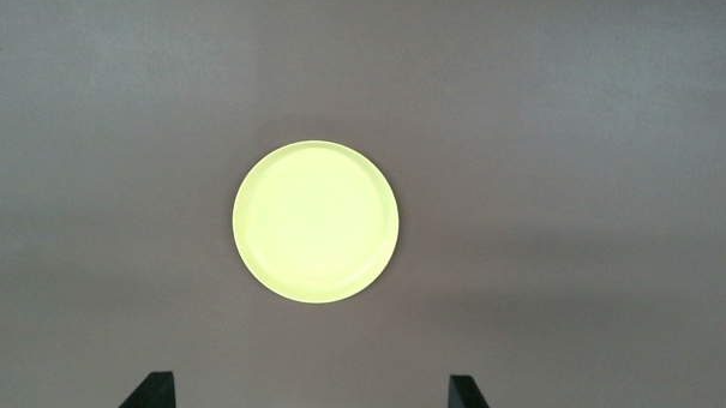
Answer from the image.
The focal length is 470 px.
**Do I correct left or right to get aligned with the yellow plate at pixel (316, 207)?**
left

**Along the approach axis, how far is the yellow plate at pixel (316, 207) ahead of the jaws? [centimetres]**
36.6

